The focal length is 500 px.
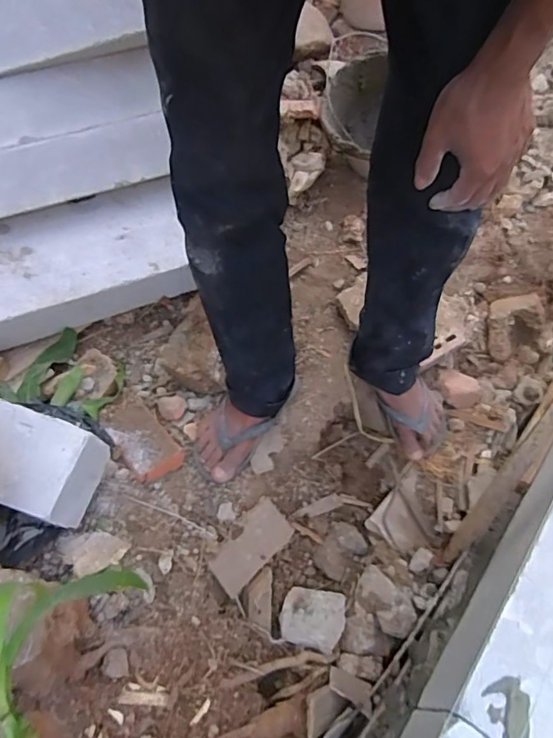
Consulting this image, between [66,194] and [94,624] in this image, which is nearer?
[94,624]

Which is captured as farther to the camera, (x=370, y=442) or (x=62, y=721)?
(x=370, y=442)

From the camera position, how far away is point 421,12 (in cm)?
44.3

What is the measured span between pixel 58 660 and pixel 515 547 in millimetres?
586

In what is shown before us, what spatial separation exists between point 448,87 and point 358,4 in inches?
35.71

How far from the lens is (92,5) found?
2.359ft

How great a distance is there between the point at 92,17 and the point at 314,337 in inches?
24.40

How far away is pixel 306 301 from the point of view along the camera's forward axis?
1011 millimetres

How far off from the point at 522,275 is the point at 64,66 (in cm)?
92.0

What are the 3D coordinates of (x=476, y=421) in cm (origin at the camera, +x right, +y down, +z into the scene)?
(36.3, 9.6, 92.3)

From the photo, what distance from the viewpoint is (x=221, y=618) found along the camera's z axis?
2.291 feet

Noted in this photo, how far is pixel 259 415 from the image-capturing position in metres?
0.818

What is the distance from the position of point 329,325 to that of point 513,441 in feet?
1.283

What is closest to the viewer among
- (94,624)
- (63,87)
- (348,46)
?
(94,624)

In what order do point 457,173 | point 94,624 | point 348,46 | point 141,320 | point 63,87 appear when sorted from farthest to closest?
1. point 348,46
2. point 141,320
3. point 63,87
4. point 94,624
5. point 457,173

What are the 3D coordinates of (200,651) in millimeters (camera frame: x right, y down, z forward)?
(-100, 370, 659)

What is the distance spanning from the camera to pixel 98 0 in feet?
2.346

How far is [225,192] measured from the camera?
50.4cm

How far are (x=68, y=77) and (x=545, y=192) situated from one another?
966 mm

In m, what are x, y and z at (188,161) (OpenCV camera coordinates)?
(-0.089, -0.210, 0.505)

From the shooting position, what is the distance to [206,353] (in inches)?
33.85

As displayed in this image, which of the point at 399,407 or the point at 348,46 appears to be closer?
the point at 399,407

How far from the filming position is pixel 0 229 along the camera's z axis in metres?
0.834
